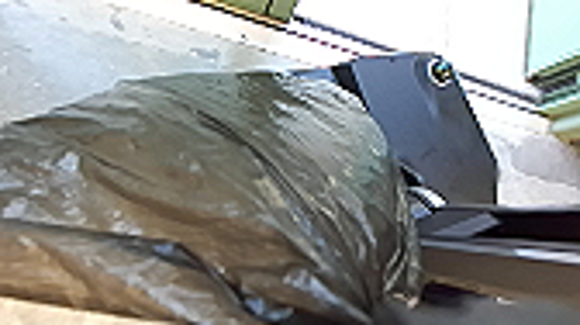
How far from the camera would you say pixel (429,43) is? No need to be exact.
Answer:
The camera is 101 centimetres from pixel (429,43).
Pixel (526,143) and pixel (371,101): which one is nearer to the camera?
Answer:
The nearer one is pixel (371,101).
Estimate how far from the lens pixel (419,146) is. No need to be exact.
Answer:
Roughly 56 centimetres.
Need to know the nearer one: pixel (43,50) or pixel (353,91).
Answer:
The closer one is pixel (353,91).
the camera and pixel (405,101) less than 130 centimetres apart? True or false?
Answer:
True.
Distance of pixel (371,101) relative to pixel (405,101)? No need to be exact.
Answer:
Best guess: 7 centimetres.
